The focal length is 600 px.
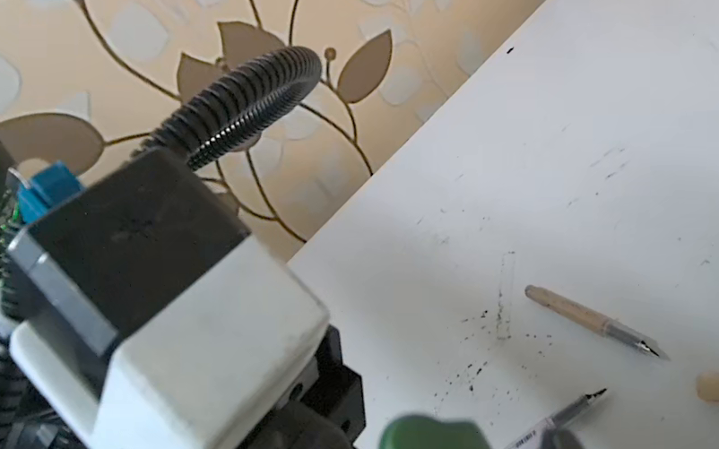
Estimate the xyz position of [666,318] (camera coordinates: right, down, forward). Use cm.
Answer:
(21.2, 5.8, 41.0)

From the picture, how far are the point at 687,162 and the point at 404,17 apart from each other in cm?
45.6

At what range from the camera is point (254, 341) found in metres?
0.104

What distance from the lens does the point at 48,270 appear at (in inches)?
4.03

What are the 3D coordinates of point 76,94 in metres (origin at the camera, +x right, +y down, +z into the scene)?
(-0.317, -0.143, 0.699)

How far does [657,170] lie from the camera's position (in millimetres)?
495

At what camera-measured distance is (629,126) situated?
54.8cm

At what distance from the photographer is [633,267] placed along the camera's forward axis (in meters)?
0.452

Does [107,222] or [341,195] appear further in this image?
[341,195]

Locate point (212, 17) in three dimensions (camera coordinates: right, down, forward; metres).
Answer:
(-0.176, -0.239, 0.722)

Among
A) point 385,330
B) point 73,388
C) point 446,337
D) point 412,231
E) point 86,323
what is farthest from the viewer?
point 412,231

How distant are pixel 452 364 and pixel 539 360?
0.253ft

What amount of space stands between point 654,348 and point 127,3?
2.051ft

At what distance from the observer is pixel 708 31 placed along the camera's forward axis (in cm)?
56.0

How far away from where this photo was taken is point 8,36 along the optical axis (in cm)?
65.5

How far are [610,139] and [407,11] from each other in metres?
0.373

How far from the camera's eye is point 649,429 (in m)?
0.377

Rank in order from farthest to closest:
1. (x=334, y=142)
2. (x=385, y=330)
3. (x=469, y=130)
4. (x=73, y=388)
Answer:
(x=334, y=142) > (x=469, y=130) > (x=385, y=330) > (x=73, y=388)

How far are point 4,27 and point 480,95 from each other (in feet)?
1.785

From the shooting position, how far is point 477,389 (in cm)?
47.8

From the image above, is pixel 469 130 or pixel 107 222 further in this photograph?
pixel 469 130

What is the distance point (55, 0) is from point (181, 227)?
0.665m
